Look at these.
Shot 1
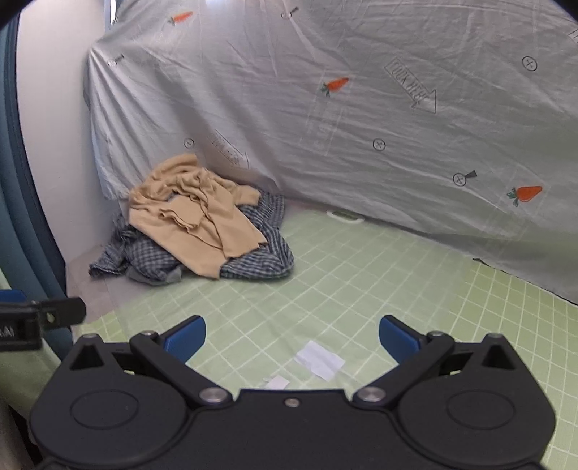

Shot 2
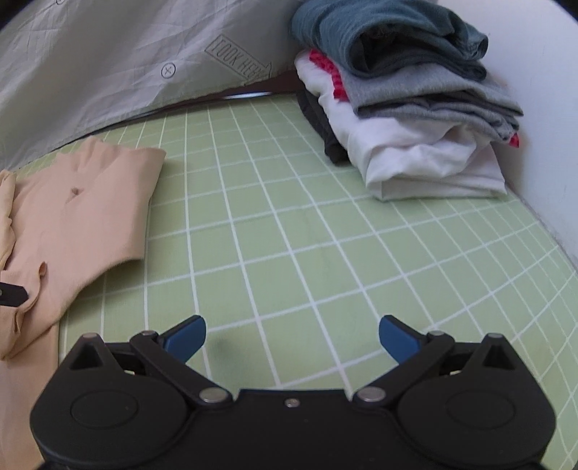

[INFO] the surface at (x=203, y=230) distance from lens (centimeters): 21
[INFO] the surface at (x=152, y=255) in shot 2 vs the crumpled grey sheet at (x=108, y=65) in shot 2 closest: surface at (x=152, y=255) in shot 2
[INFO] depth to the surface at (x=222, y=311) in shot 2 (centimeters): 17
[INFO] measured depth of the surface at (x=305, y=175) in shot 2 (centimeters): 27
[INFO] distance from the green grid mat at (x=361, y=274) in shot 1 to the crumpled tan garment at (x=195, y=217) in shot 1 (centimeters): 34
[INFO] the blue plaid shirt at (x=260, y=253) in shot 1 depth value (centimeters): 49
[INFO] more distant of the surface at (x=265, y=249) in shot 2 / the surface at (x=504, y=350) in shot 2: surface at (x=265, y=249) in shot 2
